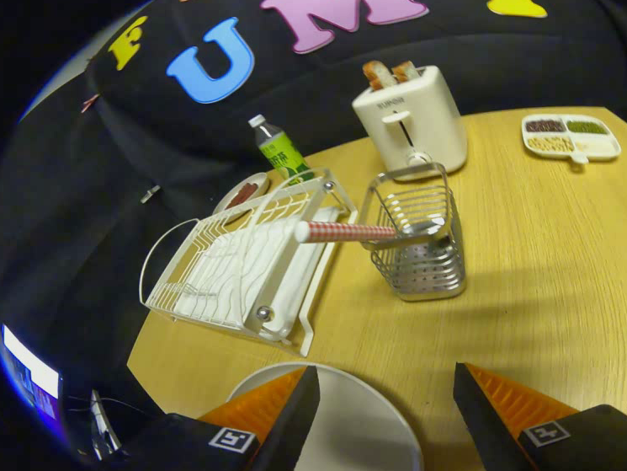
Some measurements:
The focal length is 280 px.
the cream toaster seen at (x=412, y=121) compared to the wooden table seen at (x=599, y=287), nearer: wooden table
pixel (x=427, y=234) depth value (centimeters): 18.1
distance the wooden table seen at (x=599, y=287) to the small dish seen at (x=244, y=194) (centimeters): 75.7
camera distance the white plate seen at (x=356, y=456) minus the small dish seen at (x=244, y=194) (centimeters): -58.6
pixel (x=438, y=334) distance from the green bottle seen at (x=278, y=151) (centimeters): 45.4
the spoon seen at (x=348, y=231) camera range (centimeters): 18.6
